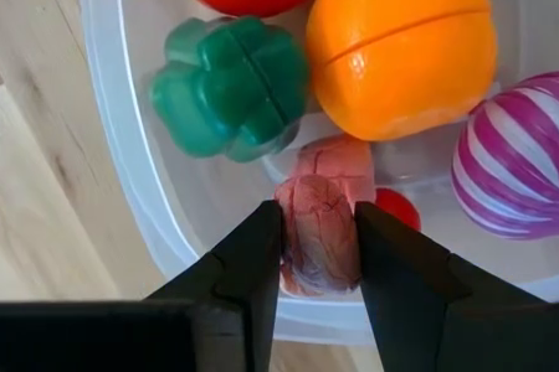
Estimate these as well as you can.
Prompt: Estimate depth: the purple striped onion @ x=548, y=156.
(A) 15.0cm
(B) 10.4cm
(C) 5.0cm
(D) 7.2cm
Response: (B)

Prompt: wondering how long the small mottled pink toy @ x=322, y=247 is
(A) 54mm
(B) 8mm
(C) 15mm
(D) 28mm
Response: (D)

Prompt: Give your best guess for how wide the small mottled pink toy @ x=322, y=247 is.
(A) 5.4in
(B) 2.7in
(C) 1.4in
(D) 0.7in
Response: (D)

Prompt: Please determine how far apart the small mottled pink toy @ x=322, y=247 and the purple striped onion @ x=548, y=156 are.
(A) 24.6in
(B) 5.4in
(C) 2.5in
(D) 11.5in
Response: (C)

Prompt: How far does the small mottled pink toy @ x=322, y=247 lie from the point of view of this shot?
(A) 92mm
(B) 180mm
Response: (A)

